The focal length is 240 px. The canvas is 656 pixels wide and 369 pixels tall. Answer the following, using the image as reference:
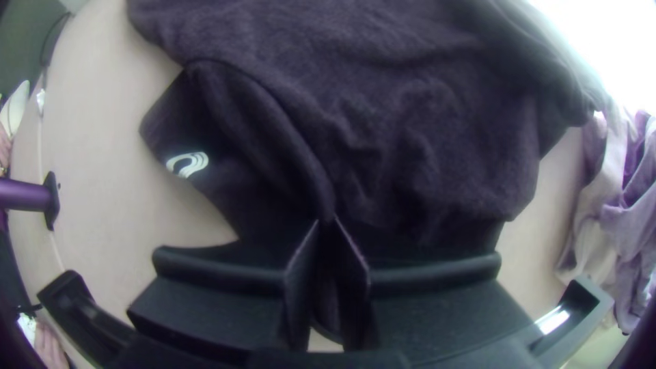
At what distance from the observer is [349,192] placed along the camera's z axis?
0.113m

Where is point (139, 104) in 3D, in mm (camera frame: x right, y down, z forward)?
(-132, -36, 121)

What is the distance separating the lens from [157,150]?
0.113 meters

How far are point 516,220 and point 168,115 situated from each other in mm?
237

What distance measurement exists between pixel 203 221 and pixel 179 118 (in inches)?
2.41

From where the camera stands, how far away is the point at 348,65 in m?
0.123

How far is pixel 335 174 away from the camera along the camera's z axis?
0.114 m

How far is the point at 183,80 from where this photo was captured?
120 mm

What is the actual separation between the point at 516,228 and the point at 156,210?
235mm

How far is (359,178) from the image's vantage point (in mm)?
115

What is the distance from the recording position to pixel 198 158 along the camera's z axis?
11.3cm

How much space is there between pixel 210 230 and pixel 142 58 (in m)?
0.142

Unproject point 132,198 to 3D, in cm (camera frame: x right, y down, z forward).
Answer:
(-12.6, 2.7, 11.1)

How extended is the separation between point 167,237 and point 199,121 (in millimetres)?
72

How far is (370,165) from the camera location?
11.5 cm

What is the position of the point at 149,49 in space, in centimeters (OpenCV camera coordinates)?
(-13.9, -8.3, 12.8)

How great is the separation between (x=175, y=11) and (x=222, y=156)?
0.418 feet

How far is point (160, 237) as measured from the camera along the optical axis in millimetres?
108
